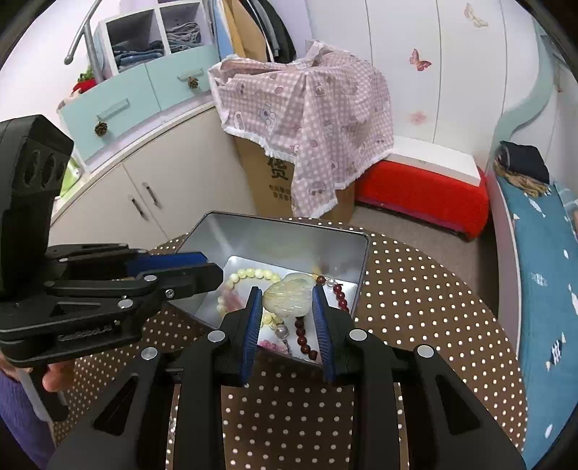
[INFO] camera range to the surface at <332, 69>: 607 mm.
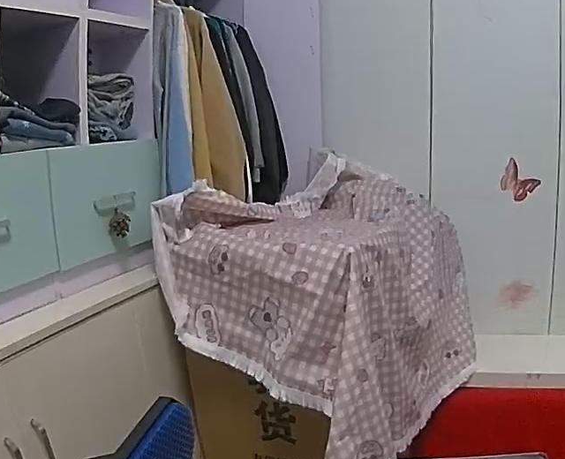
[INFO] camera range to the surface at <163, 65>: 1336 mm.
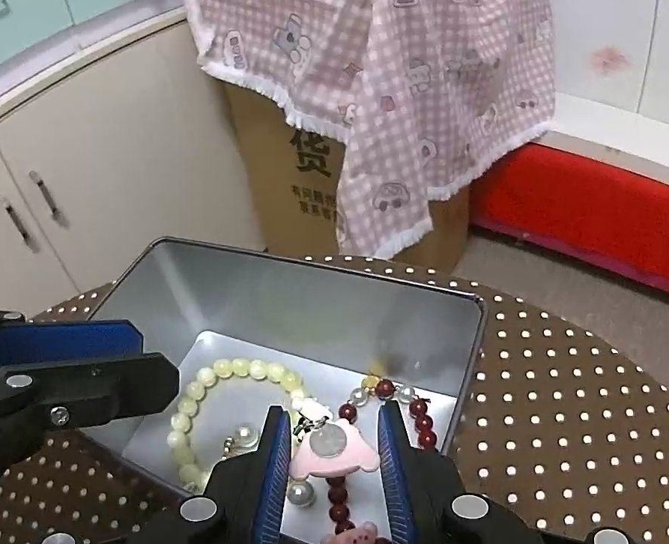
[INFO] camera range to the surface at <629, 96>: 1074 mm.
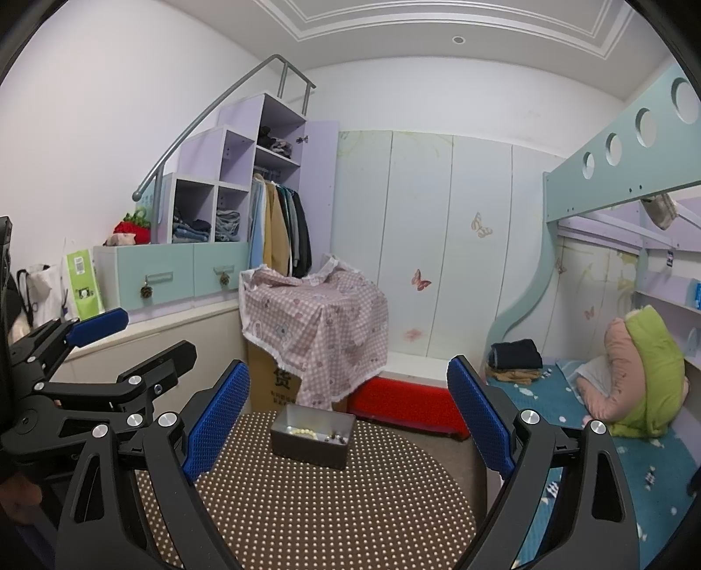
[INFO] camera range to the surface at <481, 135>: 1375 mm.
